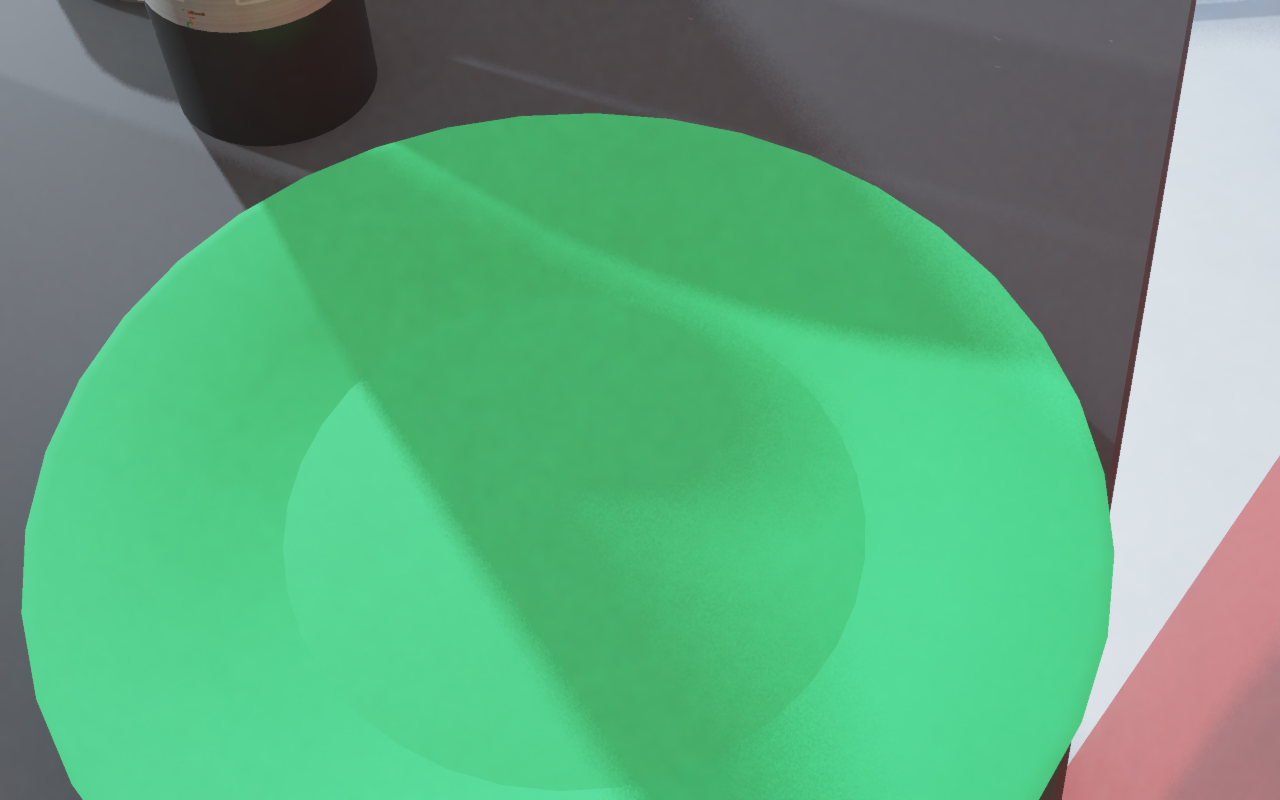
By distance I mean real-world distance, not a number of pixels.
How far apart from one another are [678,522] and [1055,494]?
0.273 feet

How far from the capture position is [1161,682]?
70.1cm

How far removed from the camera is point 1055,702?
25.4cm

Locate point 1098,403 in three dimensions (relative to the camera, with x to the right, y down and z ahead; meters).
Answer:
(0.114, 0.001, 0.326)

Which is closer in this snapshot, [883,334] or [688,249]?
[883,334]

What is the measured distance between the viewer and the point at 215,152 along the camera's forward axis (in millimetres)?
380

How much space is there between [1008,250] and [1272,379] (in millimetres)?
865

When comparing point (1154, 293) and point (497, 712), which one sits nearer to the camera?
point (497, 712)

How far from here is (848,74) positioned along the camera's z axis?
403 millimetres

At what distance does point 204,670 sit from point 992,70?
28.8 centimetres

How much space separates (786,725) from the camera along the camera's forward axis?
0.268 metres

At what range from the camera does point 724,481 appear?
0.306 meters

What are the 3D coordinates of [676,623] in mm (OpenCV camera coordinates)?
(8, 48, 284)

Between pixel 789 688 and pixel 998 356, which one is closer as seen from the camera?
pixel 789 688

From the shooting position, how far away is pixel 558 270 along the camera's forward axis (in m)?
0.344

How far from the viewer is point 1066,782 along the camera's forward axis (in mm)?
883

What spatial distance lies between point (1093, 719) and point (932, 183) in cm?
65.9
